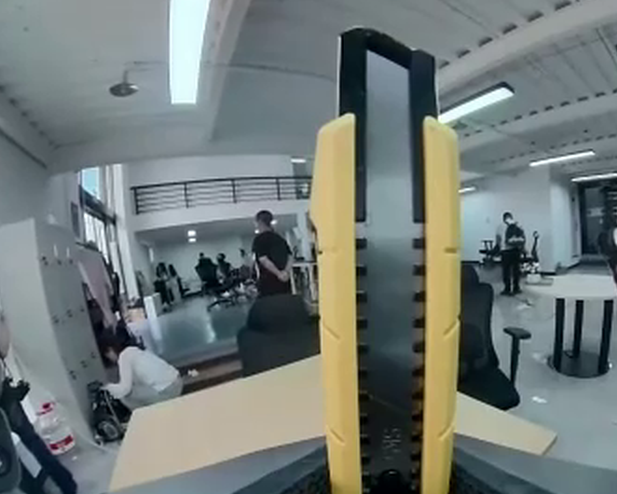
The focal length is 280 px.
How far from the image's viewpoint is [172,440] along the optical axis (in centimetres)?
78.7

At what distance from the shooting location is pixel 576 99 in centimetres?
247.8

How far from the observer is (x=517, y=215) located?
472.1 cm

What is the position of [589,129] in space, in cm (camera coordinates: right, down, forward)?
(448.2, -227.6, 319.9)

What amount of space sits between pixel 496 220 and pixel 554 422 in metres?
4.663

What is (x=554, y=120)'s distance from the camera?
2927 millimetres

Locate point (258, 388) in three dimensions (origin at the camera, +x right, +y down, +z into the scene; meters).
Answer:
(-0.222, 0.555, 1.060)

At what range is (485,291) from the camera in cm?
157.2

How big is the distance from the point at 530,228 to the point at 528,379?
4.193 metres

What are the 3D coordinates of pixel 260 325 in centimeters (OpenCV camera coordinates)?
(-26.8, 41.0, 149.6)

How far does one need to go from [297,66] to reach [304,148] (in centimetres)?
167.2

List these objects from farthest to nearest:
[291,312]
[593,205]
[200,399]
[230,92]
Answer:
[593,205], [230,92], [291,312], [200,399]

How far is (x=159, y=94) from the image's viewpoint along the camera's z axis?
258.8cm

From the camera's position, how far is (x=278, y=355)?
143.3cm

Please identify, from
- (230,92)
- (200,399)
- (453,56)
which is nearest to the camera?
(200,399)

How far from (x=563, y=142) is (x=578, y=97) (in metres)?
2.127

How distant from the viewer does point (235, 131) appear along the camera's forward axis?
3.654 m

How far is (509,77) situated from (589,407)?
3280 mm

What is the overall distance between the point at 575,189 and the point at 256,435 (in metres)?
7.333

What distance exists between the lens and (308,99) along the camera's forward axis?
3.116m

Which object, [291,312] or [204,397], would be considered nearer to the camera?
[204,397]

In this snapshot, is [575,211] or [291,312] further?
[575,211]

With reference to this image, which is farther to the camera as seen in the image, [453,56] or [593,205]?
[593,205]
